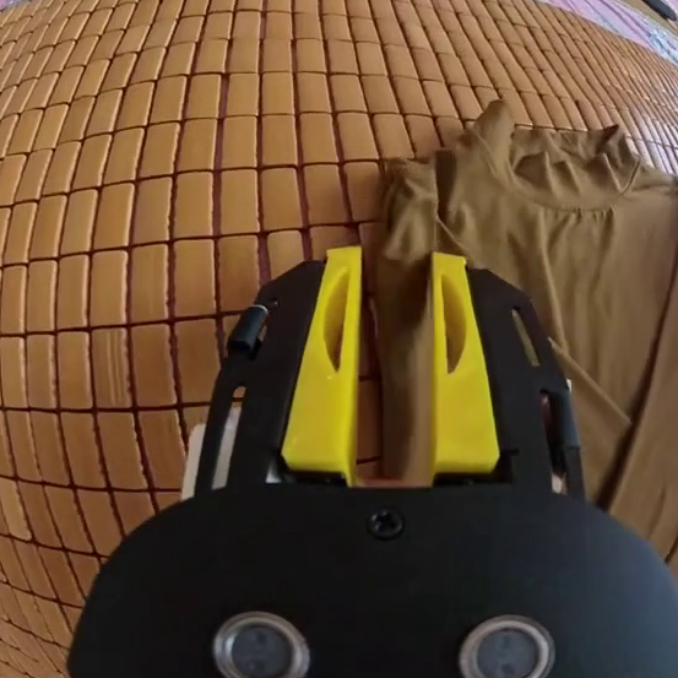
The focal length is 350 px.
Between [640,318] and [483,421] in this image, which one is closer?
[483,421]

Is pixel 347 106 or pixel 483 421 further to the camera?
pixel 347 106

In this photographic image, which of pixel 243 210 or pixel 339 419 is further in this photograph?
pixel 243 210

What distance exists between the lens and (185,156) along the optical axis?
16.8 centimetres

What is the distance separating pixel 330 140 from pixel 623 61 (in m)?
0.447

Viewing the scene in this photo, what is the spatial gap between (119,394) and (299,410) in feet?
0.408

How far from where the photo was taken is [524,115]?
0.667 ft

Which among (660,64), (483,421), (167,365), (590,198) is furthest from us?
(660,64)

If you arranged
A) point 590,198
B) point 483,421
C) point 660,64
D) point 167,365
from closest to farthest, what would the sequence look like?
point 483,421 → point 167,365 → point 590,198 → point 660,64

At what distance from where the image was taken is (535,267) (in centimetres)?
18.0

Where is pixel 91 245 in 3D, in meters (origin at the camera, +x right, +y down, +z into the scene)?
(-0.134, -0.040, 0.158)

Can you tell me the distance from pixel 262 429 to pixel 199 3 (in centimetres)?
31.5

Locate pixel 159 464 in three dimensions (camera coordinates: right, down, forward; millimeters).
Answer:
(-84, 62, 153)

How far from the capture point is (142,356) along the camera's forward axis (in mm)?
156

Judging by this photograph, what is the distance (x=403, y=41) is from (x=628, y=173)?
22.8 cm

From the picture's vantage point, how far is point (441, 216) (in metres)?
0.173

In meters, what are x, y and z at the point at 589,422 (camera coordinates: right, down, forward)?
(0.147, 0.060, 0.176)

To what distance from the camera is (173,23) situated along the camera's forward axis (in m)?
0.177

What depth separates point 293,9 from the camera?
0.192m

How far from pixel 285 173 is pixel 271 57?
10.0cm

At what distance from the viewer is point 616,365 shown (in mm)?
184

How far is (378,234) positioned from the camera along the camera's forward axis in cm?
17.5

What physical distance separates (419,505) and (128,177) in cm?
20.5
